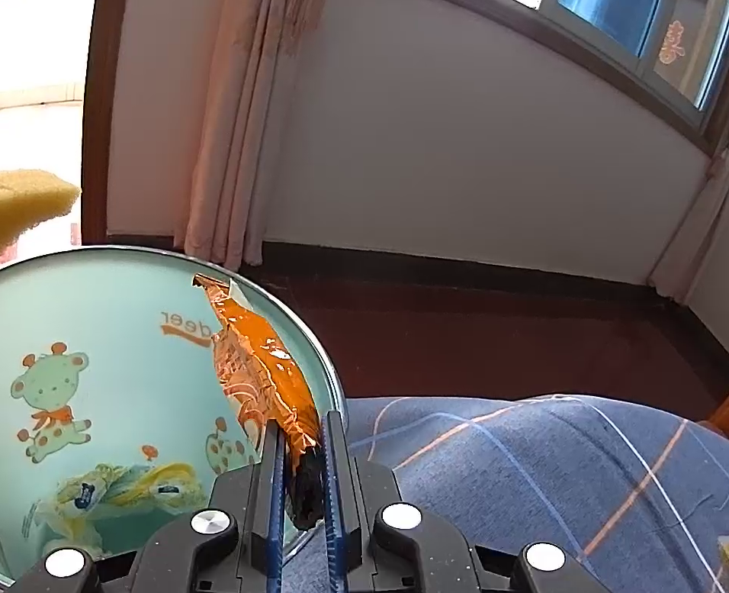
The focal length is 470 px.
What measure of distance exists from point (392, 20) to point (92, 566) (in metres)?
1.176

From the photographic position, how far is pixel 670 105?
1.493 meters

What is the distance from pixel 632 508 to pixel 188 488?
1.030ft

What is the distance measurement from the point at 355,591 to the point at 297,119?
1.133 m

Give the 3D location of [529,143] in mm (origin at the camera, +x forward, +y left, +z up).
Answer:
(1372, -531, 477)

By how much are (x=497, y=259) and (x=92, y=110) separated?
1.361 m

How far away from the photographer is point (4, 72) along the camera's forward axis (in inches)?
70.15

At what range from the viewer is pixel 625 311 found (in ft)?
6.778

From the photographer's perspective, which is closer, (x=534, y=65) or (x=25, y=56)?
(x=534, y=65)

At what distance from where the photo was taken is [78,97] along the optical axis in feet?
6.963

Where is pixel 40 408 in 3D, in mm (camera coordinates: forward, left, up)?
(273, 230, -81)

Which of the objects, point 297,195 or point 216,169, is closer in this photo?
point 216,169

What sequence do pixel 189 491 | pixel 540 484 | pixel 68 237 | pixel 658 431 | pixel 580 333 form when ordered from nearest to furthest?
1. pixel 540 484
2. pixel 658 431
3. pixel 189 491
4. pixel 68 237
5. pixel 580 333

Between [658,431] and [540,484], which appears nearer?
[540,484]

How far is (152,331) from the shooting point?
0.294m

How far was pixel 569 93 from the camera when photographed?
1295 mm

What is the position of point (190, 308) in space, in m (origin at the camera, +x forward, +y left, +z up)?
(0.289, 0.112, -0.008)

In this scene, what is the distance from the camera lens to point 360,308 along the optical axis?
4.506 ft

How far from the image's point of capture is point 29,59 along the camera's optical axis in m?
1.820

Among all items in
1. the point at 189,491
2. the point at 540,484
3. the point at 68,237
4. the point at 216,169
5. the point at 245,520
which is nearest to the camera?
the point at 245,520

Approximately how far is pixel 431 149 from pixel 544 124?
0.414m

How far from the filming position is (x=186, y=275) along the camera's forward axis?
0.912 feet

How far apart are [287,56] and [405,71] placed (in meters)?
0.357
